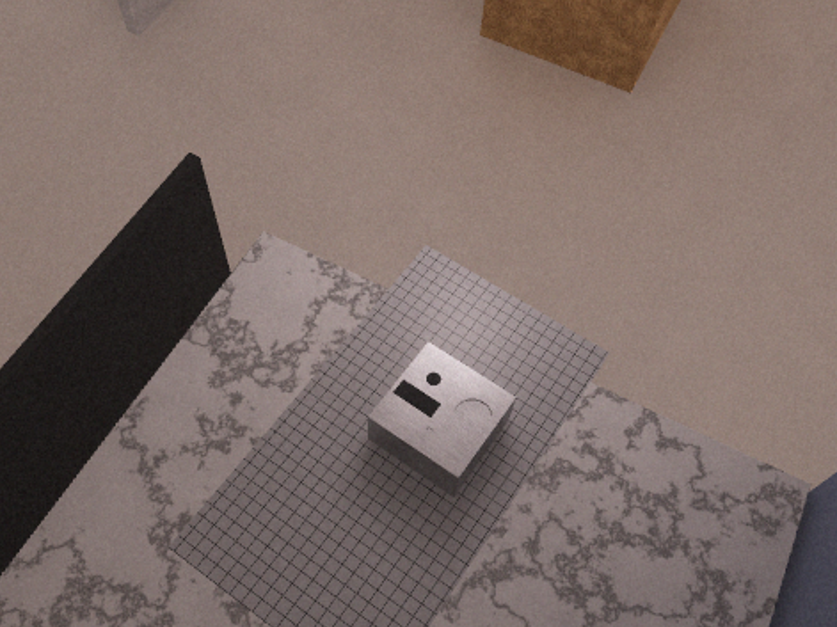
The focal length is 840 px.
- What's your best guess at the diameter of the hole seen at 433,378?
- 2 centimeters
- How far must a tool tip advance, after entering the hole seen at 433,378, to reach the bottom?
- 2 centimeters
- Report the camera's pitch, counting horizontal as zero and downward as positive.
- 59 deg
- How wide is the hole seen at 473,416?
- 5 centimeters
